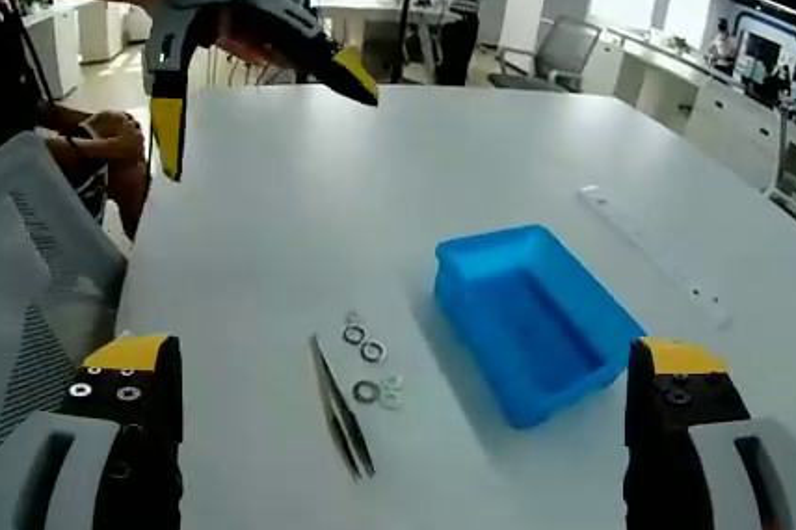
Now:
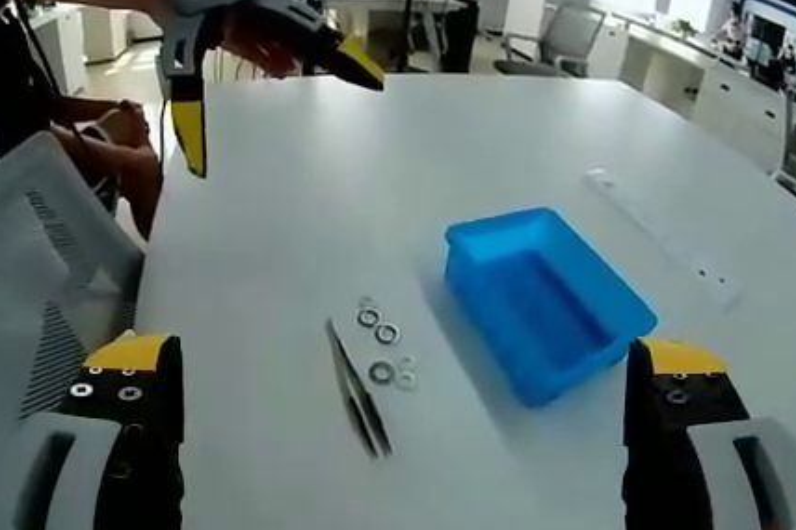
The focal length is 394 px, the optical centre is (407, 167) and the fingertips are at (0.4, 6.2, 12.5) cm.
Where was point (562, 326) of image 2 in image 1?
[554, 346]
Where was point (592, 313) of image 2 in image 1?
[584, 333]
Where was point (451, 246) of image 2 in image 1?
[440, 262]
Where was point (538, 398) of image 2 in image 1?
[527, 420]
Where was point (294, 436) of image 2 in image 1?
[278, 452]
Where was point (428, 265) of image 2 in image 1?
[417, 281]
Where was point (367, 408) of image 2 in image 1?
[351, 428]
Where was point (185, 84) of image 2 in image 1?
[168, 80]
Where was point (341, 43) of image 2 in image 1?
[336, 53]
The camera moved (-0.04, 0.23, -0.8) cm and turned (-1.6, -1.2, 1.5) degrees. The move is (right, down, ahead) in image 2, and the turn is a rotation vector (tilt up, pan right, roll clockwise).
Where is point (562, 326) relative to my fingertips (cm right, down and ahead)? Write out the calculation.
Match in image 1: (554, 346)
Lens distortion: too large to triangulate
Depth: about 30.7 cm
Right of the camera: about 13.6 cm
Down from the camera: about 14.0 cm
Offset = (right, down, depth) - fingertips = (13.6, 14.0, 30.7) - (0.4, 6.2, 12.5) = (13.2, 7.8, 18.2) cm
Between the fingers? no
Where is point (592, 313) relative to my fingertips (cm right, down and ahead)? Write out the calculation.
Match in image 1: (584, 333)
Lens distortion: too large to triangulate
Depth: about 31.3 cm
Right of the camera: about 16.8 cm
Down from the camera: about 13.3 cm
Offset = (right, down, depth) - fingertips = (16.8, 13.3, 31.3) - (0.4, 6.2, 12.5) = (16.4, 7.1, 18.8) cm
Between the fingers? no
